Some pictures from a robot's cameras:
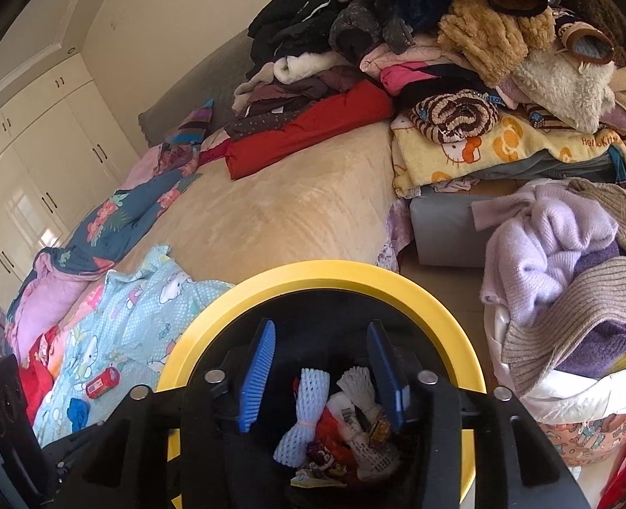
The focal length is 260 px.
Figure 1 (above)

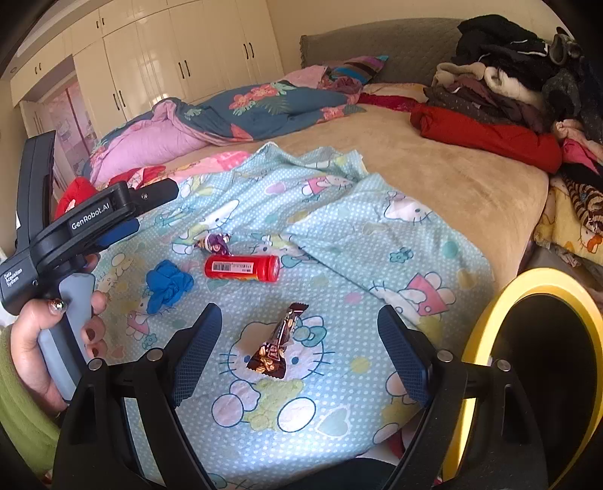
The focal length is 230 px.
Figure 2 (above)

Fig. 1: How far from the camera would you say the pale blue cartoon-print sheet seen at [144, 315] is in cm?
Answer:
38.0 cm
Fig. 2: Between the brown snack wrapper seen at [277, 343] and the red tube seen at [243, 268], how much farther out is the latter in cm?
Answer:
6.9 cm
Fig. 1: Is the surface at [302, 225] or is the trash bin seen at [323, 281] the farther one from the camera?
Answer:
The surface at [302, 225]
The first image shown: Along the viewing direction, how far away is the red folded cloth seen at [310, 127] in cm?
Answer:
63.3 cm
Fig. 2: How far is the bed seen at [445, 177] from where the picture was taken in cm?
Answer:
38.3 cm
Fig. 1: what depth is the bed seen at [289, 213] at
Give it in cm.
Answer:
44.0 cm
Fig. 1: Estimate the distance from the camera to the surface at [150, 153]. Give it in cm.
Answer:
128.5 cm
